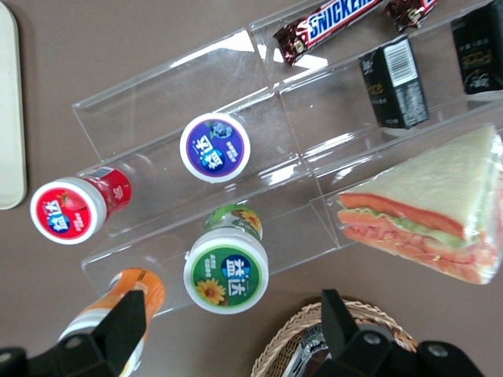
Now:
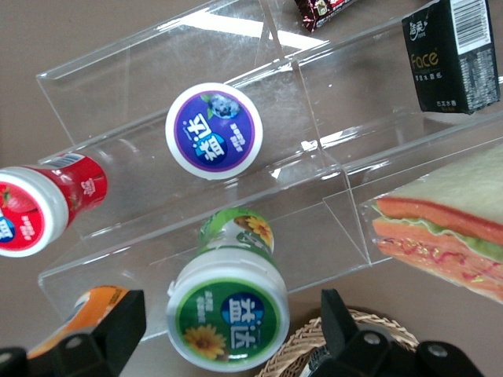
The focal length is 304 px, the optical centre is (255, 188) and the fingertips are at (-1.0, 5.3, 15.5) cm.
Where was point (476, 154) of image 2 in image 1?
[410, 159]
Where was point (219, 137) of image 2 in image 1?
[219, 152]
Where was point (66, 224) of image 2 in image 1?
[104, 219]
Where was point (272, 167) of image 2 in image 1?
[263, 174]
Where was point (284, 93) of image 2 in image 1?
[269, 116]
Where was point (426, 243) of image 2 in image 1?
[372, 225]
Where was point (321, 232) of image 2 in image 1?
[300, 222]
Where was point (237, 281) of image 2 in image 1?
[231, 247]
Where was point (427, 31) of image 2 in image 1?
[373, 68]
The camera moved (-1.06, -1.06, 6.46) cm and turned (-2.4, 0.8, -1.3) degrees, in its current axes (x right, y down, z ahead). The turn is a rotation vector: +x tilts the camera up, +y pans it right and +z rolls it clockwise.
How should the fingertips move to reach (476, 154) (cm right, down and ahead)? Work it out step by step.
Same point in image 1: (410, 159)
Lens distortion: small
Corrected for the turn = (410, 159) rotated by (2.4, -0.8, 1.3) degrees = (406, 150)
Shift in x = 406 − 476 = -70 px
Pixels from centre = 406 − 255 = 151 px
Depth = (focal length × move right − pixels from centre × move ahead) ÷ shift = (304 × (-1.06) − 151 × 6.46) ÷ (-70) = (-322.24 − 975.46) ÷ (-70) = -1297.7 ÷ (-70) = 18.5 cm
Right of the camera ≈ 13.6 cm
Down from the camera ≈ -2.2 cm
Offset = (right, down, depth) − fingertips = (13.6, -2.2, 18.5) − (-1.0, 5.3, 15.5) = (14.6, -7.5, 3.0) cm
Between the fingers? no
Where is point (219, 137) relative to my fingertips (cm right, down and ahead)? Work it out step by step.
Same point in image 1: (219, 152)
Lens distortion: small
Corrected for the turn = (219, 152) rotated by (2.4, -0.8, 1.3) degrees = (215, 138)
Shift in x = 215 − 219 = -4 px, too small to triangulate
Estimated depth ≈ 17.1 cm
Right of the camera = (x − centre x) × depth ÷ focal length = (219 − 255) × 17.1 ÷ 304 = -2.0 cm
Down from the camera = (y − centre y) × depth ÷ focal length = (137 − 188) × 17.1 ÷ 304 = -2.9 cm
Offset = (right, down, depth) − fingertips = (-2.0, -2.9, 17.1) − (-1.0, 5.3, 15.5) = (-1.0, -8.2, 1.6) cm
Between the fingers? no
